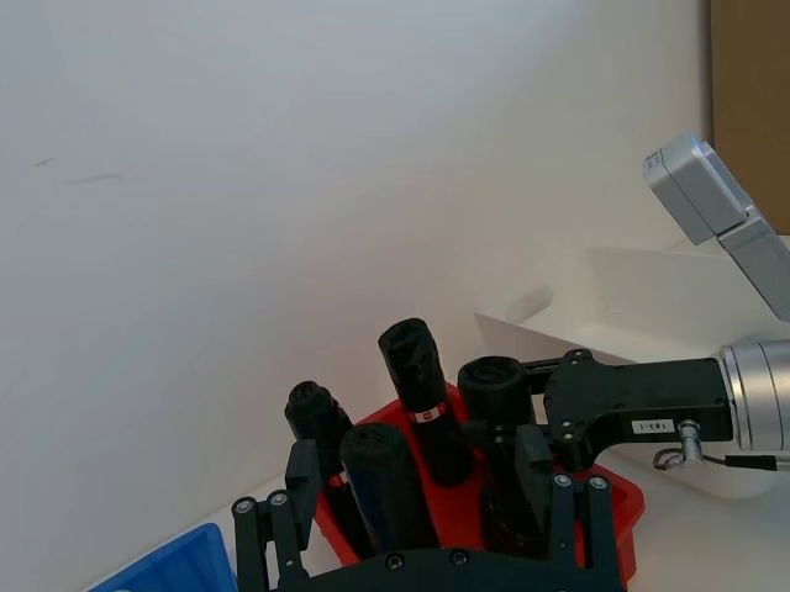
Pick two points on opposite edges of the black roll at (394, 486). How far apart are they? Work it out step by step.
Physical size: about 3.9 cm
Edges: (355, 501), (418, 478)
Apparent size = sqrt((418 - 355)^2 + (501 - 478)^2) = 67 px
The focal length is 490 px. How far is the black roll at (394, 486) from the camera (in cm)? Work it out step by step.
Depth = focal length * physical size / apparent size = 490 * 3.9 / 67 = 28.5 cm
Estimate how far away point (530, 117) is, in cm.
62.4
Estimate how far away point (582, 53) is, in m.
0.646
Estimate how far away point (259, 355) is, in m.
0.506
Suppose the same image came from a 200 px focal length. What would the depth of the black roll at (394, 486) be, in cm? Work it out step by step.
Depth = focal length * physical size / apparent size = 200 * 3.9 / 67 = 11.6 cm
